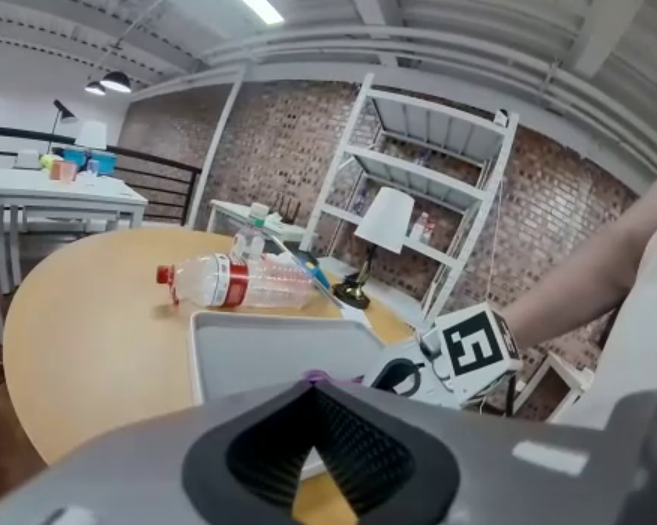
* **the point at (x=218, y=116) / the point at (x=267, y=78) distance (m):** 0.86
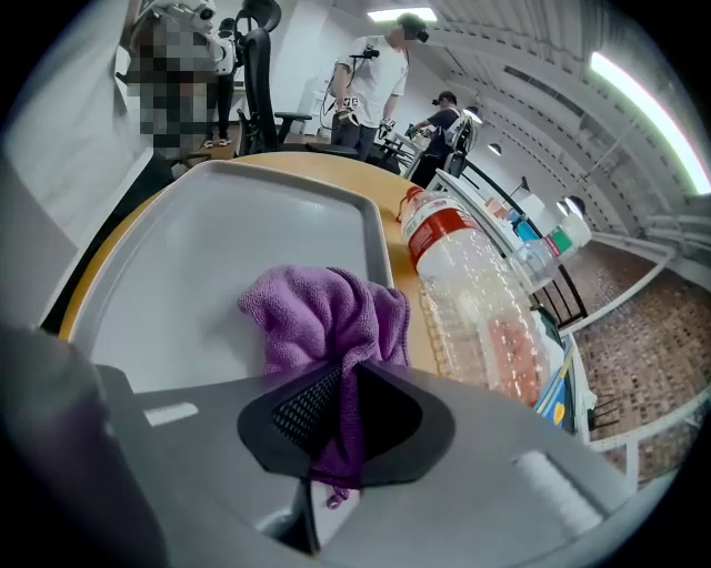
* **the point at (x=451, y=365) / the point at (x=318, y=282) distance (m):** 0.16
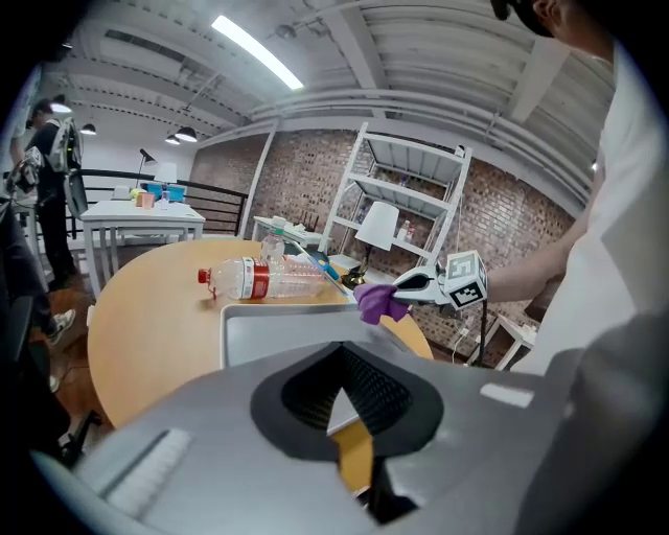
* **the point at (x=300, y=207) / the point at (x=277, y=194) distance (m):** 0.54
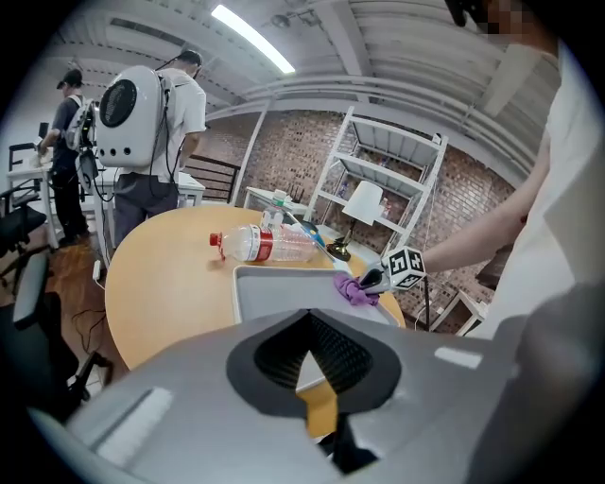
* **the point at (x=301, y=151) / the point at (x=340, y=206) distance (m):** 1.11
